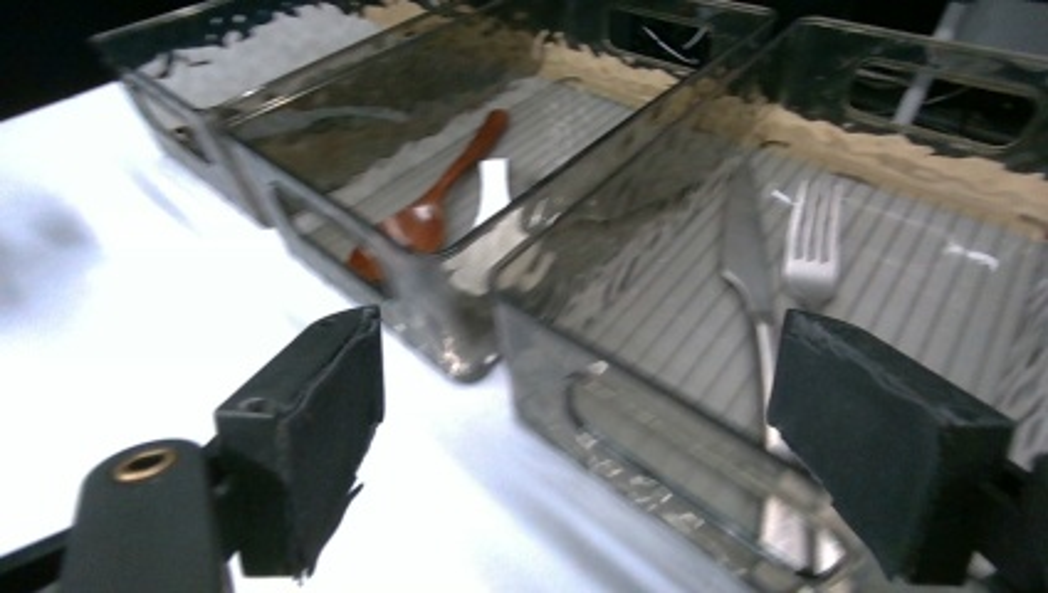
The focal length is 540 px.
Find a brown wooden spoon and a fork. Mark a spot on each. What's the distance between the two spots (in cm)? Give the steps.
Brown wooden spoon: at (416, 228), depth ≈ 27.9 cm
Fork: at (814, 235), depth ≈ 27.9 cm
Gap across the image ≈ 20.7 cm
Depth gap = 27.9 − 27.9 = 0.0 cm
Straight-line distance = √(gap across the image² + depth gap²) = √(20.7² + 0.0²) = 20.7 cm
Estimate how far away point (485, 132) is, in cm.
36.2
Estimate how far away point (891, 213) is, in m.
0.287
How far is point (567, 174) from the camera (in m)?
0.207
